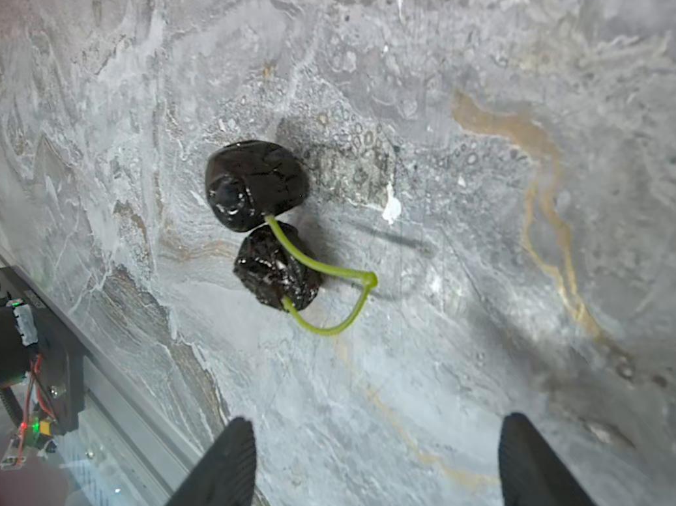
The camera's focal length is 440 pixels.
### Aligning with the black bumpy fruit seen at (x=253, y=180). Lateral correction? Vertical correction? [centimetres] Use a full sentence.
In the wrist camera view, aligning the jaws with the black bumpy fruit seen at (x=253, y=180) takes a move of 3.6cm to the left and 2.8cm up.

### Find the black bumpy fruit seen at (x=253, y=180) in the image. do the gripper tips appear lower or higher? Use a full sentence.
The gripper tips are lower in the image.

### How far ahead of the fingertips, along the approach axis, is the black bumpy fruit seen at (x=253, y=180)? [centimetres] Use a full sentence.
Depth-wise, along the approach, the black bumpy fruit seen at (x=253, y=180) lies in front of the fingers by 6.4cm.

